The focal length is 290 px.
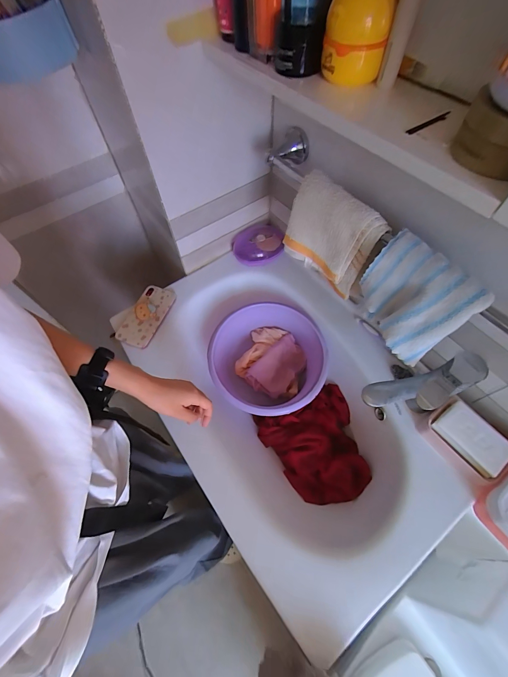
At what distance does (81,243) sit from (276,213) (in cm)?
54.3

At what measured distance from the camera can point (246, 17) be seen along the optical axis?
0.352 m

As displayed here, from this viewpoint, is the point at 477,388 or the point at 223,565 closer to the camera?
the point at 477,388

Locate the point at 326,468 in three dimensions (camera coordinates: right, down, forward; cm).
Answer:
(14.2, 25.5, 57.6)

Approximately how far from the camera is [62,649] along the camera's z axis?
1.031 feet

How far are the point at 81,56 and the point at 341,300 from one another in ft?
2.118

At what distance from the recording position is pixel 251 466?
1.904ft

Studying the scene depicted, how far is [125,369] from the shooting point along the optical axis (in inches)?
16.33

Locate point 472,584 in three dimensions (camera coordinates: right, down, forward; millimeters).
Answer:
(471, 530, 633)

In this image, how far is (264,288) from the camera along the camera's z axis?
720mm

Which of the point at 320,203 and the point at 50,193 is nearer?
the point at 320,203

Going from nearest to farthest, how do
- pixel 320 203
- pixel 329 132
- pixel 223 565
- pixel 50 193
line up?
pixel 329 132 → pixel 320 203 → pixel 50 193 → pixel 223 565

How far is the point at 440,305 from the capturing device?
0.367m

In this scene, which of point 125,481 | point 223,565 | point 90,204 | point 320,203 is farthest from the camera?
point 223,565

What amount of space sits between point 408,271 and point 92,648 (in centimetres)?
63.2

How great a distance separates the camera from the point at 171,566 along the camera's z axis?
1.777ft

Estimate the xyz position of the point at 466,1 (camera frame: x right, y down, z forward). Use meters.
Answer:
(0.201, -0.319, 0.278)

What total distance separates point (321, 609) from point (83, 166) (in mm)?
976

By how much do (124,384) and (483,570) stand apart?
830 millimetres

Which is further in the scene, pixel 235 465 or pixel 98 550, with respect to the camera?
pixel 235 465

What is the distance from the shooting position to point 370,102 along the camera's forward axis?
354 millimetres

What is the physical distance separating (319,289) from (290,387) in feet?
0.786

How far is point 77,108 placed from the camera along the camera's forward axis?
2.037 ft
